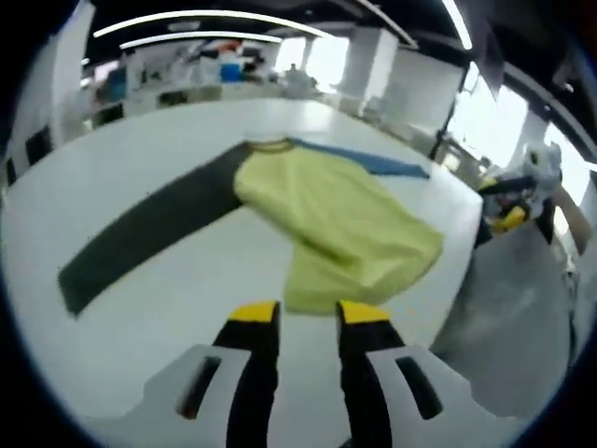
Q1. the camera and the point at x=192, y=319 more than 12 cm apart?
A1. yes

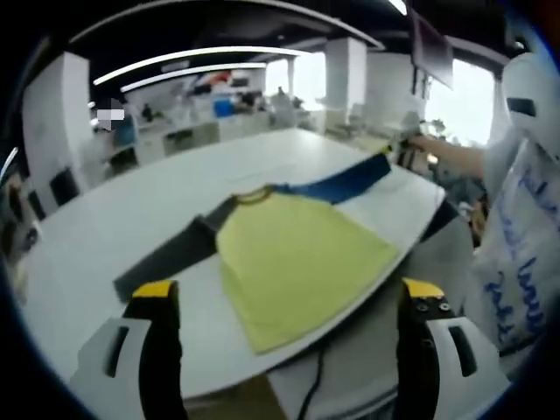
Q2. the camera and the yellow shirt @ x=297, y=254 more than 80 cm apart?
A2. no

